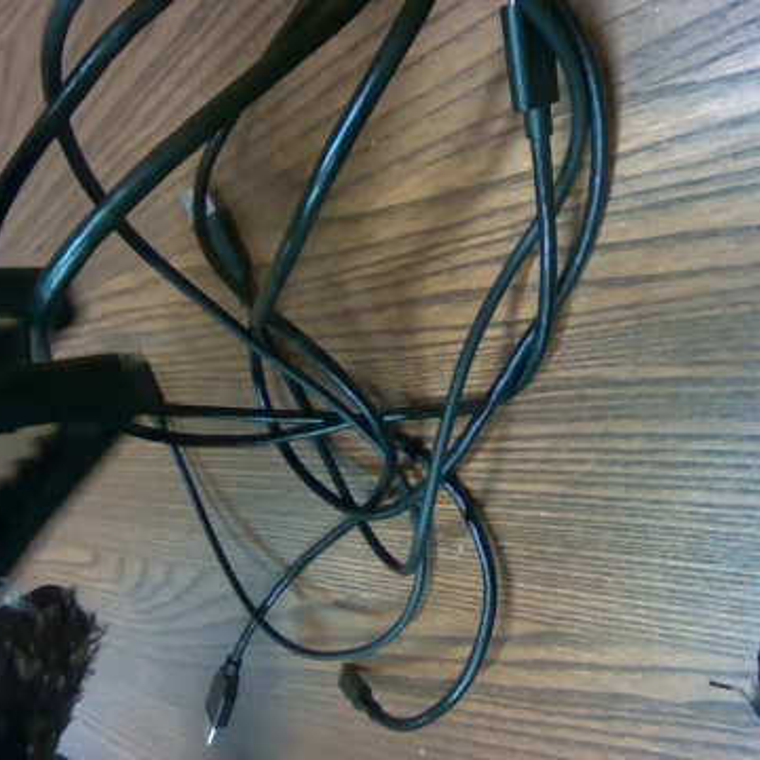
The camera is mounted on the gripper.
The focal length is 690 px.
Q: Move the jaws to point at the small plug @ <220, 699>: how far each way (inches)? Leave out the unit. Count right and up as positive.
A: (-5.0, -10.7)
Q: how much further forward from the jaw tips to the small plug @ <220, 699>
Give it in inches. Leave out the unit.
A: 8.5
